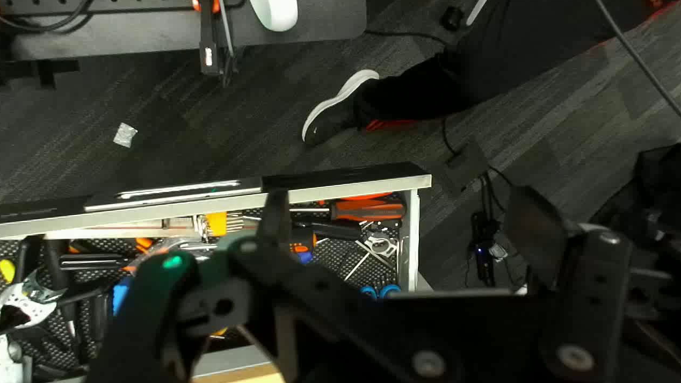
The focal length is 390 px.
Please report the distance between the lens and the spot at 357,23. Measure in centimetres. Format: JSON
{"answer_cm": 57.2}

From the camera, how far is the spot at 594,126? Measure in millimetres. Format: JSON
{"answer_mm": 1438}

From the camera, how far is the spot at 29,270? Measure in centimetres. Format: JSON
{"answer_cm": 44.1}

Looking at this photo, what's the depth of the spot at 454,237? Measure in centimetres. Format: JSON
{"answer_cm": 145.0}

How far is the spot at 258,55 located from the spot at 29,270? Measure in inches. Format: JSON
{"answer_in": 34.5}

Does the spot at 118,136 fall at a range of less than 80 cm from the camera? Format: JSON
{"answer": false}

